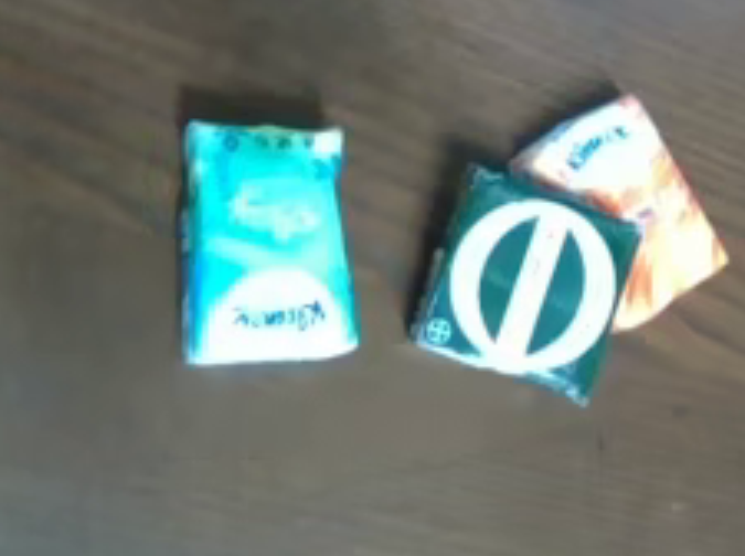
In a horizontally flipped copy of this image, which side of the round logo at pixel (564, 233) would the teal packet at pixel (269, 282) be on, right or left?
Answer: Right.
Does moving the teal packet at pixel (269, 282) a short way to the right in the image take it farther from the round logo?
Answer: No.
